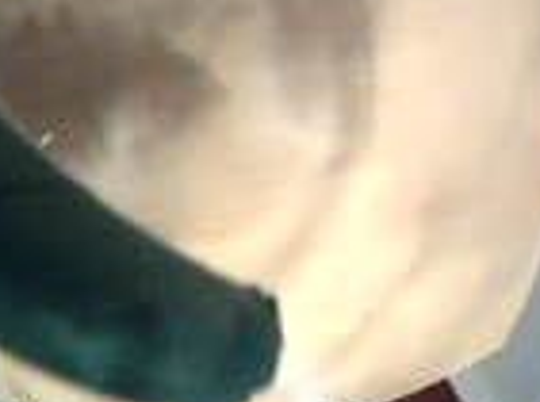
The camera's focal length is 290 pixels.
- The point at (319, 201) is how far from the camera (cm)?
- approx. 12.7 centimetres
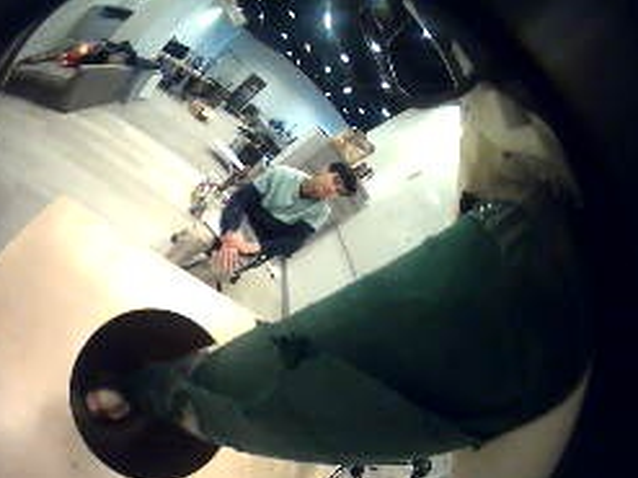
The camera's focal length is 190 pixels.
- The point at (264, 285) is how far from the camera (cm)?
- approx. 191.7 centimetres
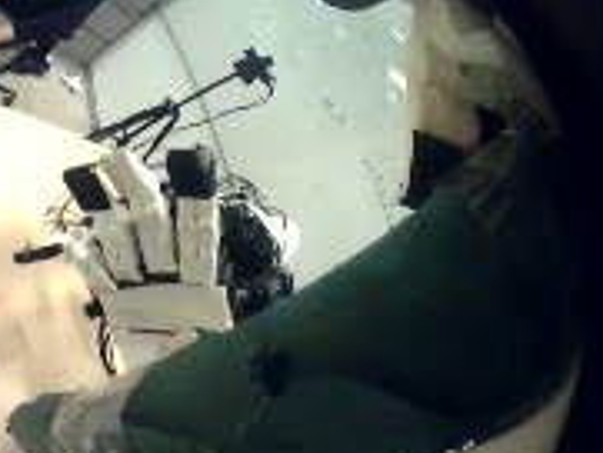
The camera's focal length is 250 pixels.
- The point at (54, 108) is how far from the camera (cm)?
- approx. 102.1 centimetres
